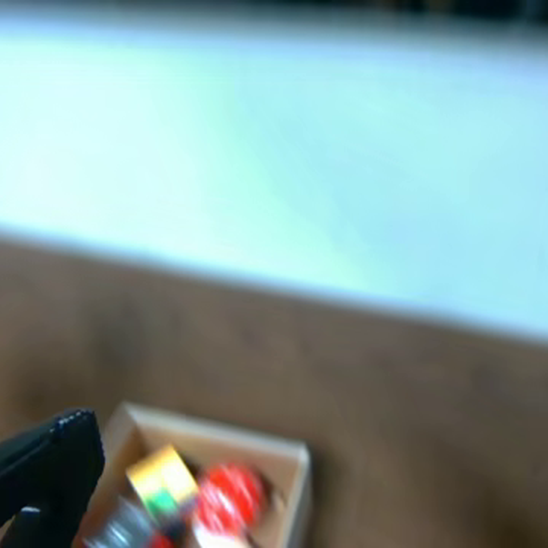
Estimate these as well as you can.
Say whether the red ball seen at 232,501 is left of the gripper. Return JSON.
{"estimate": true}
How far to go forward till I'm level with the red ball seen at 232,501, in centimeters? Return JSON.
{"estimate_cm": 24.5}
